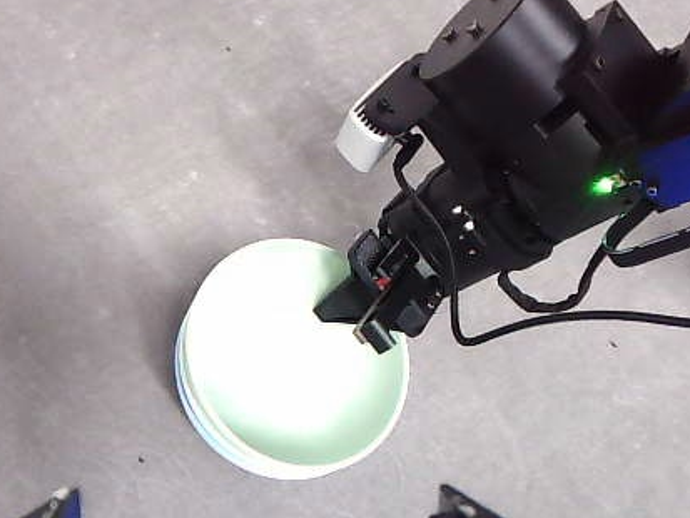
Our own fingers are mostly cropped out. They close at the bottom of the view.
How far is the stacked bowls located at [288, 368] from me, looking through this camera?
46.0 centimetres.

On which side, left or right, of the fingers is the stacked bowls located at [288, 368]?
Right.

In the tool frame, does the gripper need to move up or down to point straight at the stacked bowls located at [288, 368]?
Down.

